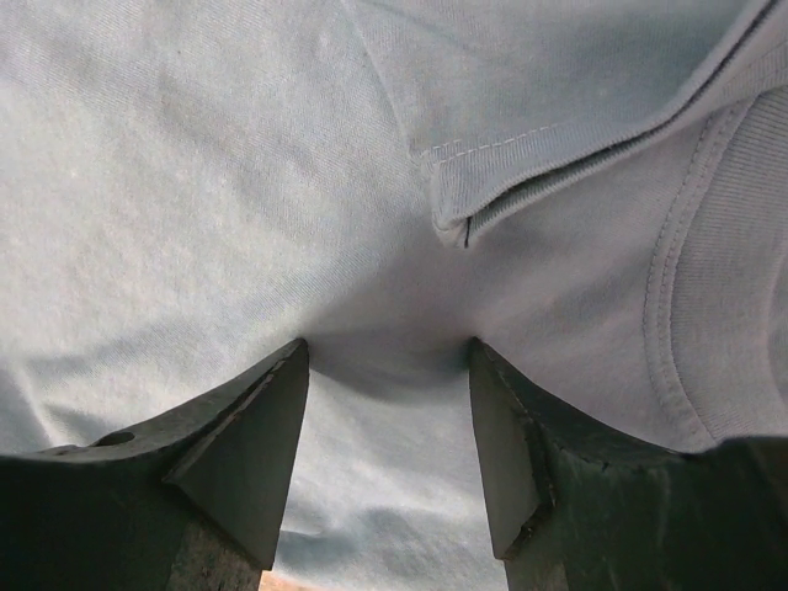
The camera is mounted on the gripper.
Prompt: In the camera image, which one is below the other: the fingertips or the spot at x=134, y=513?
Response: the spot at x=134, y=513

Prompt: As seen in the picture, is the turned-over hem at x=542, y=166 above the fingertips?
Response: yes

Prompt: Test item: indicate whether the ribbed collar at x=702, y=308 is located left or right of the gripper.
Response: right

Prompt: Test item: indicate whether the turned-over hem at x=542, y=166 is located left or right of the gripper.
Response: right

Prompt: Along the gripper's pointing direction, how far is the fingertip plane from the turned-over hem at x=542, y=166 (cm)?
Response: around 1 centimetre

